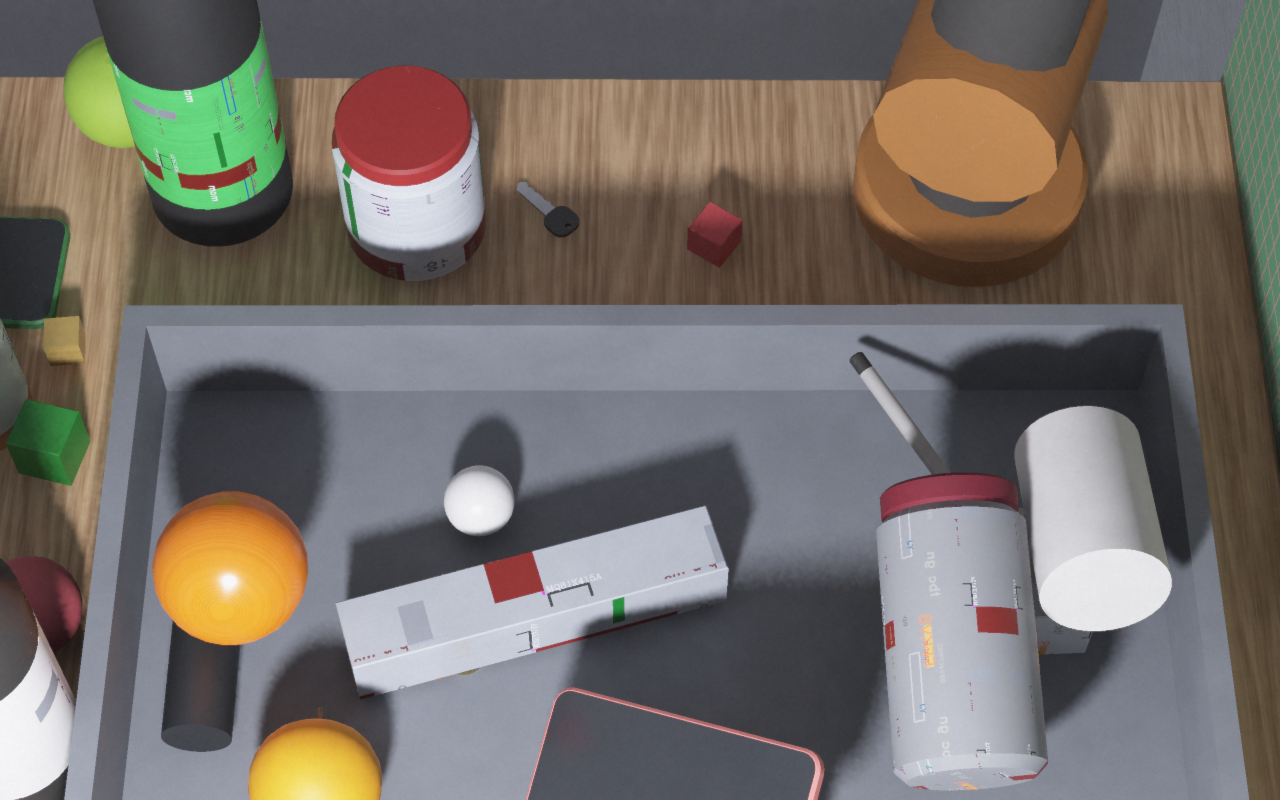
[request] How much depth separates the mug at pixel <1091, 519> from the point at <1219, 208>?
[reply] 26 centimetres
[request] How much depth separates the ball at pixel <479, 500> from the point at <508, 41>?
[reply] 48 centimetres
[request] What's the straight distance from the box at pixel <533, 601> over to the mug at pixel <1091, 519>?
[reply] 30 centimetres
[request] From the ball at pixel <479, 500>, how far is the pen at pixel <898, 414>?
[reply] 24 centimetres
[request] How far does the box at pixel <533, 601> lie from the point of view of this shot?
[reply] 134 centimetres
